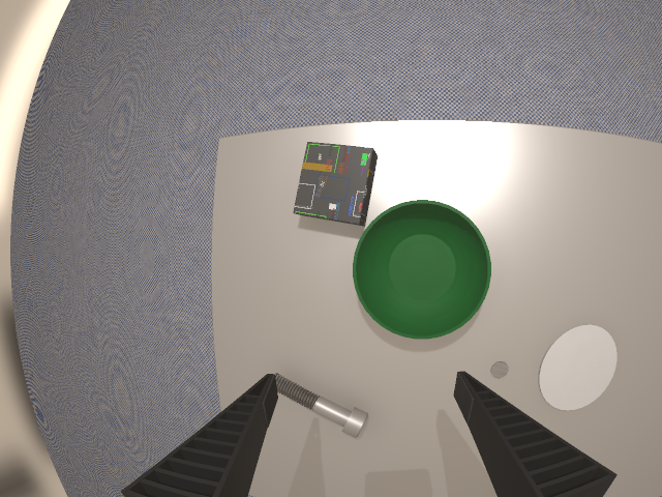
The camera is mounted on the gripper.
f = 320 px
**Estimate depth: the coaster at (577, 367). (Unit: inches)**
I'd estimate 9.7 inches.

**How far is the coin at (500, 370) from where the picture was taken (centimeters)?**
Looks like 27.4 centimeters.

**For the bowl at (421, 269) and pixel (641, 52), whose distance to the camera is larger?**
Probably pixel (641, 52).

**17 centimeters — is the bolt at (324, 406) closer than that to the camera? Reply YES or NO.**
NO

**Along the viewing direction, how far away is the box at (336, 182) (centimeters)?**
29.7 centimeters.

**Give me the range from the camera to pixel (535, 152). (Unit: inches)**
Roughly 10.4 inches from the viewpoint.

